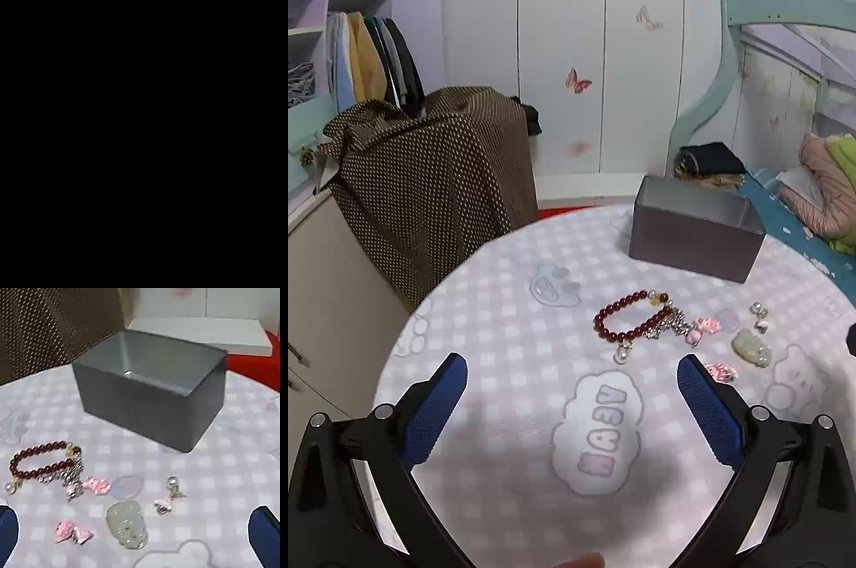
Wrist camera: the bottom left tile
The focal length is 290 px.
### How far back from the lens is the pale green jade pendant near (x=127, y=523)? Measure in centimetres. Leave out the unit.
21.9

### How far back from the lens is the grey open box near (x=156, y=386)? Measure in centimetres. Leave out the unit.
24.0

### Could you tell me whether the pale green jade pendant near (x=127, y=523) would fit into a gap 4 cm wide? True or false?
true

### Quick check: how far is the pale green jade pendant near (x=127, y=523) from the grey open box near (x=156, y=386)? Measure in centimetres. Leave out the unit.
11.5

